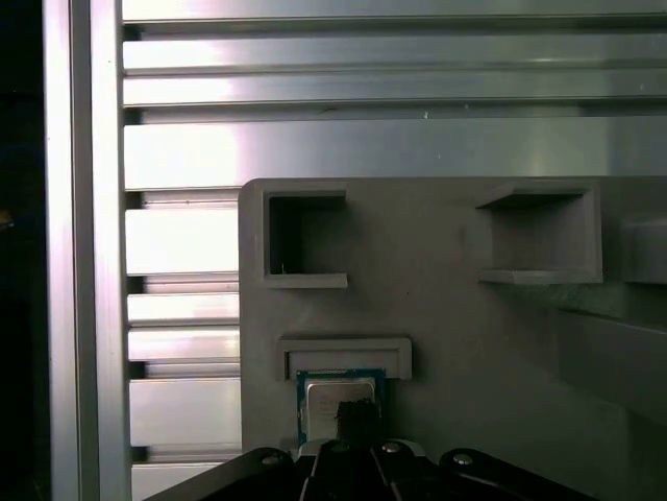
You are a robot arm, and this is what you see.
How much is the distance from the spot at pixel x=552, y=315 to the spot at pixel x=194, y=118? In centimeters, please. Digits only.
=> 19.2
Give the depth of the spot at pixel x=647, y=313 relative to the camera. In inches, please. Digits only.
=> 7.5
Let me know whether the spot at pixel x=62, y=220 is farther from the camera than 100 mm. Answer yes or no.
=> yes
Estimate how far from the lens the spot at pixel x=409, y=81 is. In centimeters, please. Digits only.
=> 19.6
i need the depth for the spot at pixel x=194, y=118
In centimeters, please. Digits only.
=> 19.6
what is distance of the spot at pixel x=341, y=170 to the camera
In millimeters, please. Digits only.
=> 194
